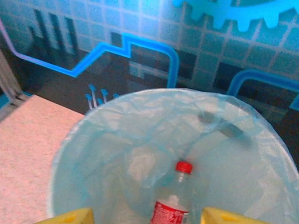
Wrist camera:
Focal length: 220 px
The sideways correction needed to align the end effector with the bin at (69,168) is 8.4 centimetres to the left.
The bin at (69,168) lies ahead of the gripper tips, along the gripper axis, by 13.6 centimetres.
